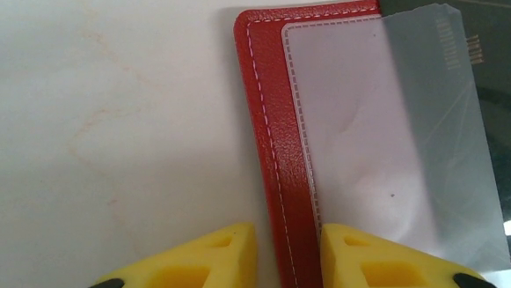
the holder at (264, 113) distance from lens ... 9.0 cm.
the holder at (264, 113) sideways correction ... 0.6 cm left.
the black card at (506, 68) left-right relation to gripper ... Right.
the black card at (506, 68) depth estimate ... 9.2 cm.
